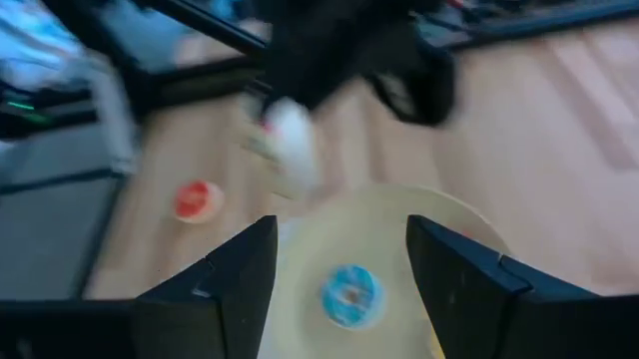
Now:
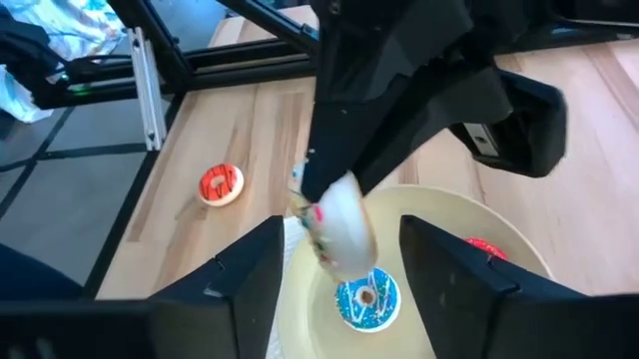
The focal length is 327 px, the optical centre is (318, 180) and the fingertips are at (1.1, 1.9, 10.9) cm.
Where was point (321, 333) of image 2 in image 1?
[309, 335]
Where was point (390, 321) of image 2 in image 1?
[376, 319]
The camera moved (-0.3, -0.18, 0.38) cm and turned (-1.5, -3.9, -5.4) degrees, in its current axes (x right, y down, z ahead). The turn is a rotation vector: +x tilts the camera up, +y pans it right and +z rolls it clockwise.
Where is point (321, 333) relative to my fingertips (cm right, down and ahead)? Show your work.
Match in image 1: (309, 335)
Lens distortion: small
With the camera's turn undone = (309, 335) rotated by (1.5, 3.9, 5.4) degrees = (317, 324)
Disparity in y = 324 - 333 = -9 px, too small to triangulate
Depth by eye ≈ 25.4 cm
Right of the camera = (x - centre x) · depth / focal length = (321 - 318) · 25.4 / 327 = 0.2 cm
Down from the camera = (y - centre y) · depth / focal length = (333 - 180) · 25.4 / 327 = 11.9 cm
From the fingertips = (right, down, depth) - fingertips = (0.2, 11.9, 25.4) - (1.1, 1.9, 10.9) = (-0.9, 10.0, 14.5) cm
Between the fingers? no
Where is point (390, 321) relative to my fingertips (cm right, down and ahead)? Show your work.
Match in image 1: (376, 319)
Lens distortion: small
With the camera's turn undone = (376, 319) rotated by (1.5, 3.9, 5.4) degrees = (385, 317)
Disparity in x = 385 - 390 = -5 px, too small to triangulate
Depth by eye ≈ 23.8 cm
Right of the camera = (x - centre x) · depth / focal length = (390 - 318) · 23.8 / 327 = 5.2 cm
Down from the camera = (y - centre y) · depth / focal length = (321 - 180) · 23.8 / 327 = 10.3 cm
From the fingertips = (right, down, depth) - fingertips = (5.2, 10.3, 23.8) - (1.1, 1.9, 10.9) = (4.1, 8.4, 12.9) cm
Between the fingers? no
